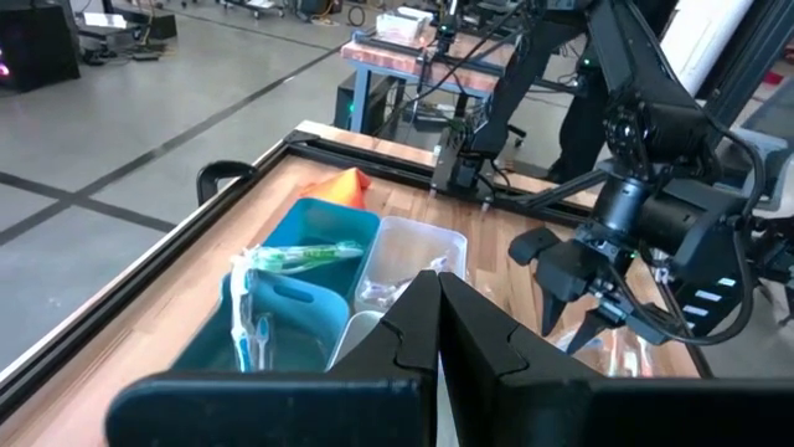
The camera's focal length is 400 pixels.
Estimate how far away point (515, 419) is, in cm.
5.3
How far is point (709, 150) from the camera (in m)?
0.37
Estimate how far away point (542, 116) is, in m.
4.00
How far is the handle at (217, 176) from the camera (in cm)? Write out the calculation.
Actual size ≈ 9.1 cm
Endpoints: (196, 189), (244, 162)
Size in pixels = √((244 − 196)² + (189 − 162)²) = 55 px
Distance from the camera = focal length × actual size / size in pixels = 400 × 9.1 / 55 = 66.2 cm
